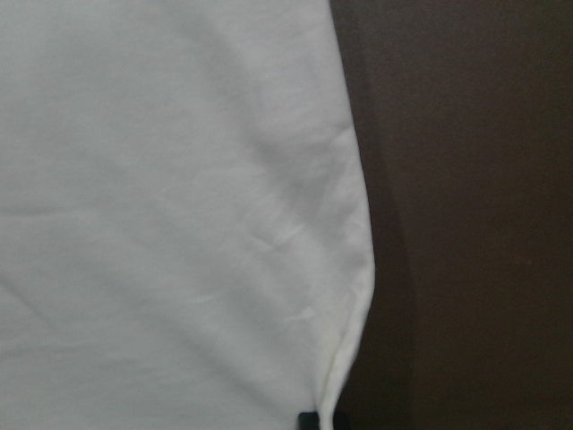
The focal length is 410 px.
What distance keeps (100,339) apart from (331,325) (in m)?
0.084

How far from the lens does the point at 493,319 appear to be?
5.85 inches

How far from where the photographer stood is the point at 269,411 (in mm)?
150

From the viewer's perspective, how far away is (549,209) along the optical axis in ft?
0.485

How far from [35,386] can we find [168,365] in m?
0.050

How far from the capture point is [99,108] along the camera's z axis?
0.486 ft

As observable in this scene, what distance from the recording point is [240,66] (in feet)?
0.483

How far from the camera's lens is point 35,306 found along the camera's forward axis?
0.150 meters

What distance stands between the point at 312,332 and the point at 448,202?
0.068 m

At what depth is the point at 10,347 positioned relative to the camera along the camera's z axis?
150 millimetres

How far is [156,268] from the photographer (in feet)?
0.489

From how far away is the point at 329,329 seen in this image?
0.149 m

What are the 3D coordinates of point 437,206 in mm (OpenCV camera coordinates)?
(54, -3, 148)

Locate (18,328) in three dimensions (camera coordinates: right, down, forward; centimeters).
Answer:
(-9.8, 4.2, 15.0)

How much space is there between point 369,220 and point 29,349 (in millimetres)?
132

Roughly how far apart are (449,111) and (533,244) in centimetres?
5.6

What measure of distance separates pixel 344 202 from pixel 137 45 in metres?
0.093

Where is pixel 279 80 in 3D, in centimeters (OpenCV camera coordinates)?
(-0.3, -4.8, 14.7)
